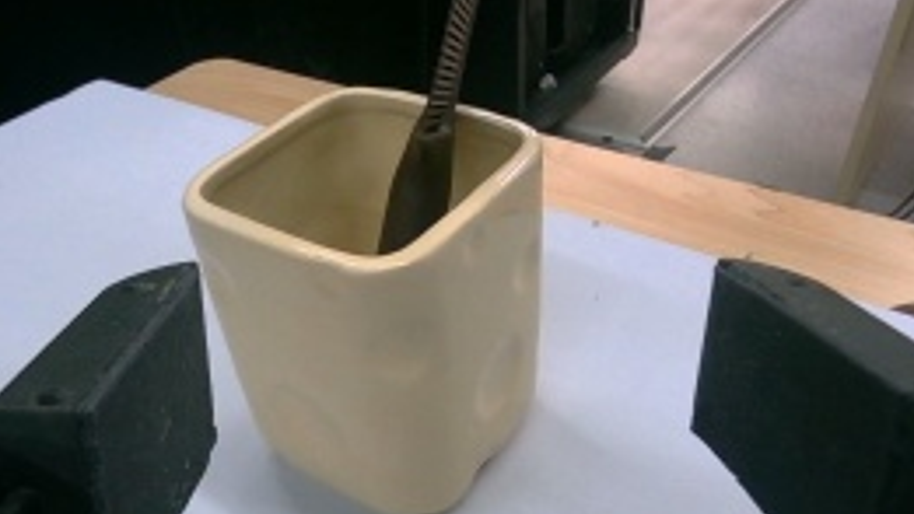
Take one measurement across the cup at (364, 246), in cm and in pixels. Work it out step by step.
Actual size ~ 13.4 cm
Edge pixels: (364, 89), (364, 501)
Apparent size = 501 - 89 = 412 px
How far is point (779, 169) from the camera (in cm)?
155.3
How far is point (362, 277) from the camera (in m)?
0.179
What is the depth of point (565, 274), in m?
0.347
